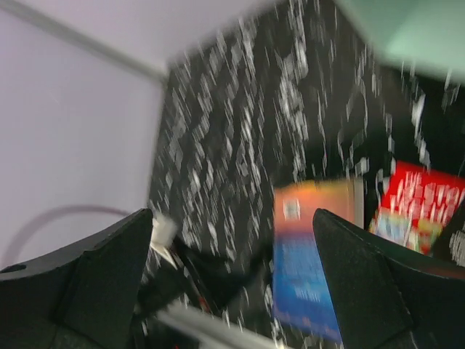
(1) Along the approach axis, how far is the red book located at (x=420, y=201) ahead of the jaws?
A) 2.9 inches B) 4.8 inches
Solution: B)
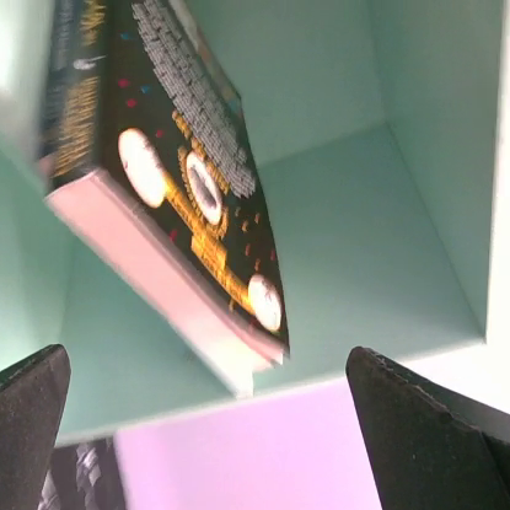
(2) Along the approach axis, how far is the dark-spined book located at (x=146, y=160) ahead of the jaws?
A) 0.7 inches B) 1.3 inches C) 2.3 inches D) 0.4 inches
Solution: C)
